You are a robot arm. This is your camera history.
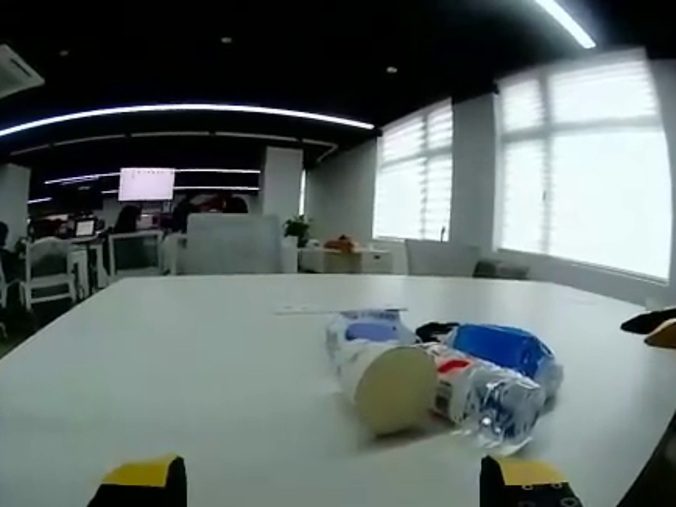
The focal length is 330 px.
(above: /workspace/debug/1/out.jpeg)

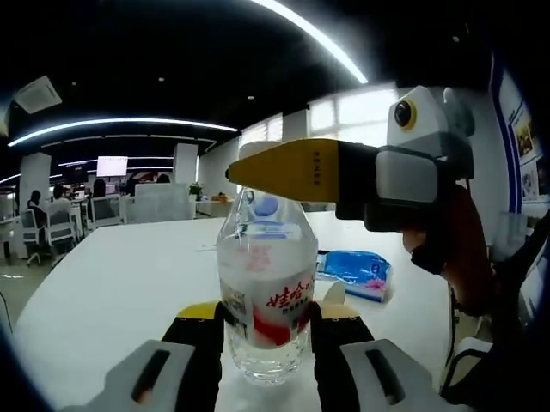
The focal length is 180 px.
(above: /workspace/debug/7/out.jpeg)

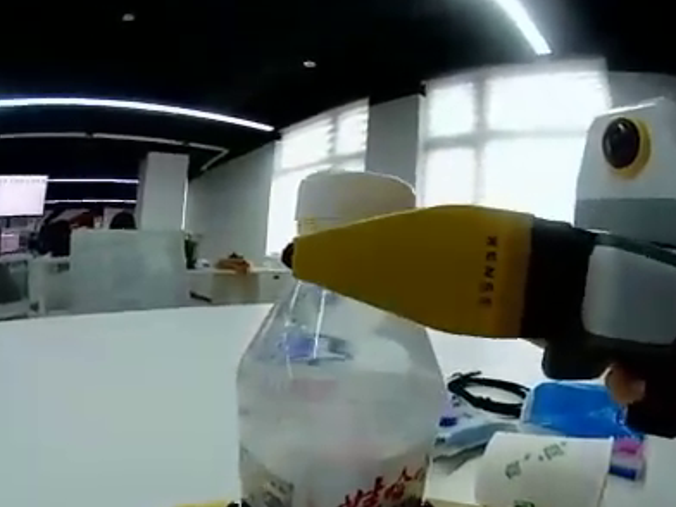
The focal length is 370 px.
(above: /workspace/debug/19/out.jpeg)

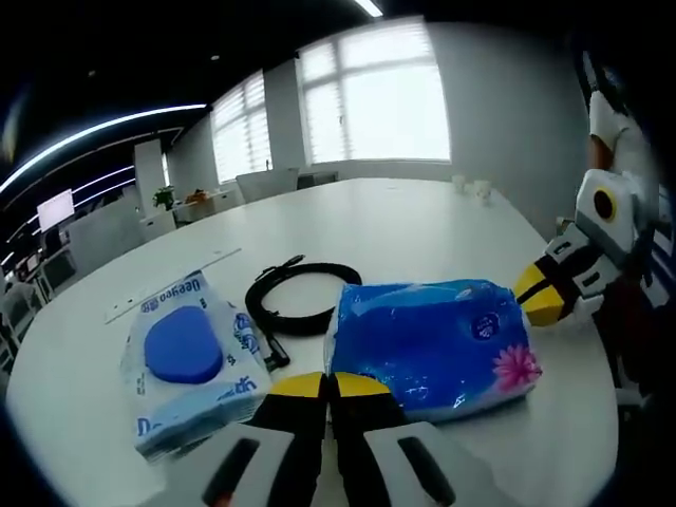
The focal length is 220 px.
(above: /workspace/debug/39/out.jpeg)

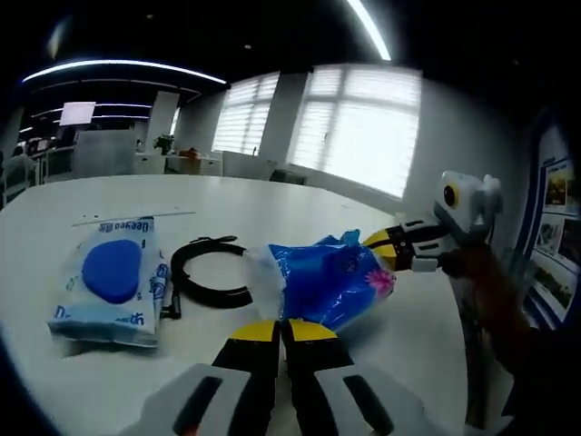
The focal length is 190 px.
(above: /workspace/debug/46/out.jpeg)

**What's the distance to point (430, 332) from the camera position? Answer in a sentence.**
The depth is 0.18 metres.

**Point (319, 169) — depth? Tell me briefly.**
Roughly 2.34 metres from the viewpoint.

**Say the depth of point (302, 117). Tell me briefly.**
Depth: 2.37 metres.

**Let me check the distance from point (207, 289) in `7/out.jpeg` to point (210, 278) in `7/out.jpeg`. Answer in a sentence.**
They're about 0.04 metres apart.

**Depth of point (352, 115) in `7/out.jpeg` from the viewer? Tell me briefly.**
2.17 metres, roughly.

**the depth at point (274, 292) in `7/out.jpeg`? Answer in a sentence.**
It's 0.08 metres away.

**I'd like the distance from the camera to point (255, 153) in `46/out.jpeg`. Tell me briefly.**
Looks like 3.00 metres.

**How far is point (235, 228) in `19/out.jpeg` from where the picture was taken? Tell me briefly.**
Roughly 5.25 metres.

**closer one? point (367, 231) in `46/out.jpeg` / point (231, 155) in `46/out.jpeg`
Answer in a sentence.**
Pretty sure it's point (367, 231) in `46/out.jpeg`.

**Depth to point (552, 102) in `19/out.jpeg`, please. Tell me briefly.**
Maybe 2.15 metres.

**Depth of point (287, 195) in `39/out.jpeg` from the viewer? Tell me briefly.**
Depth: 1.04 metres.

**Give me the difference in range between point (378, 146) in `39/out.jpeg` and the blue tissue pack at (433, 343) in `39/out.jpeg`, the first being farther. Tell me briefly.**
Estimated 1.83 metres.

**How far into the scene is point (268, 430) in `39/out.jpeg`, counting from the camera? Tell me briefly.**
About 0.06 metres from the camera.

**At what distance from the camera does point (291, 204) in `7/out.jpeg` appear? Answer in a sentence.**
That's 0.10 metres.

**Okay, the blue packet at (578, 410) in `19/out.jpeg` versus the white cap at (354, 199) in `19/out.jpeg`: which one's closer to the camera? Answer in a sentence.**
The white cap sits closer.

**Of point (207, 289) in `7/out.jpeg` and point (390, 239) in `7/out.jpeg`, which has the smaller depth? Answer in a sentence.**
That's point (207, 289) in `7/out.jpeg`.

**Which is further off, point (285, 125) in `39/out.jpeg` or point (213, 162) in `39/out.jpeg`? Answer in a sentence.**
Point (213, 162) in `39/out.jpeg` is farther.

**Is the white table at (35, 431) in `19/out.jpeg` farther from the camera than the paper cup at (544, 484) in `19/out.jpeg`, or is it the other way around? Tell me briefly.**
Looks like the white table.

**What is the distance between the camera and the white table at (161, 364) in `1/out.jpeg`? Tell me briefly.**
Close to 0.35 metres.

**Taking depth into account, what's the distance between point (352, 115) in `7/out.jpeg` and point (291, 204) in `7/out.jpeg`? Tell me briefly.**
Estimated: 2.82 metres.

